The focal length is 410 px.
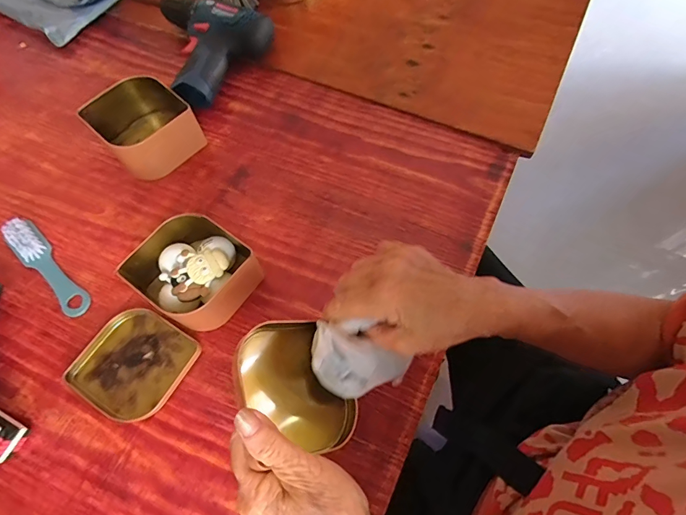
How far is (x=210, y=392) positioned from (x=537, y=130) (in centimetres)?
48.0

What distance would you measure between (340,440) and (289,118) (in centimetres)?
39.4

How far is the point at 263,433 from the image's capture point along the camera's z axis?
0.835ft

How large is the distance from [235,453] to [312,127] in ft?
1.281

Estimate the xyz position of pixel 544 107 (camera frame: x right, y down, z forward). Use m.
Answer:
(0.251, -0.187, 0.509)

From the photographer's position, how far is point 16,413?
0.398m

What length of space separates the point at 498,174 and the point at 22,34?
0.707 metres

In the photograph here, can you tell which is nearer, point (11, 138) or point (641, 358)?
point (641, 358)

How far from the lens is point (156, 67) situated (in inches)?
22.17

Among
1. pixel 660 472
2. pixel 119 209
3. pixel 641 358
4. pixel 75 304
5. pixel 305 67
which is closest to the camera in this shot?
pixel 660 472

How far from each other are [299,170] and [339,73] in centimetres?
17.7

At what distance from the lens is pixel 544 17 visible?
570mm

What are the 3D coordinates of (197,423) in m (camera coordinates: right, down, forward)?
(-0.140, 0.160, 0.394)

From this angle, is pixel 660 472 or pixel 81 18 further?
pixel 81 18

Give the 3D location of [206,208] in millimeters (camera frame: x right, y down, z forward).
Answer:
(-160, -57, 477)

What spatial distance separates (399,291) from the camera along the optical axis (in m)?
0.283

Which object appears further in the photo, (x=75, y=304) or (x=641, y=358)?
(x=75, y=304)

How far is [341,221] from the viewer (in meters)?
0.471

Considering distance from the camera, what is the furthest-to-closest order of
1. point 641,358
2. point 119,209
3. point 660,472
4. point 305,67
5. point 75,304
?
1. point 305,67
2. point 119,209
3. point 75,304
4. point 641,358
5. point 660,472

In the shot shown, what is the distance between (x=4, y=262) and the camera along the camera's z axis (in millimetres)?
463

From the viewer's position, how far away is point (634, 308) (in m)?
0.310

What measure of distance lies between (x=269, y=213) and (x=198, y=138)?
13.1 cm

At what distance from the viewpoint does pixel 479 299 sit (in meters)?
0.286
